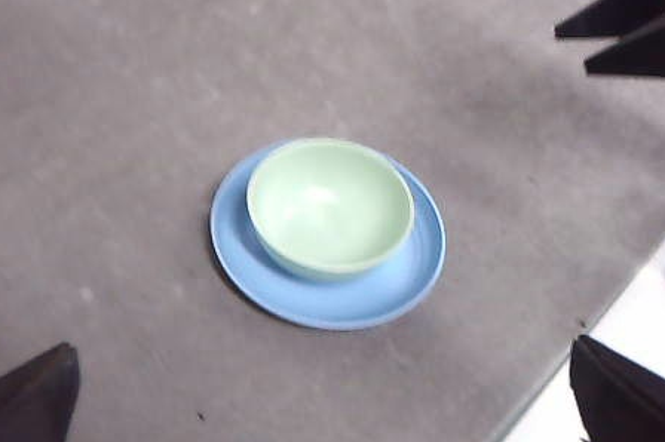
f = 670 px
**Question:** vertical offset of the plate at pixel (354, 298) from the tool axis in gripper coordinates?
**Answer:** down 19.4 cm

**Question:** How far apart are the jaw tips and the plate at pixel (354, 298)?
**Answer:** 41.9 cm

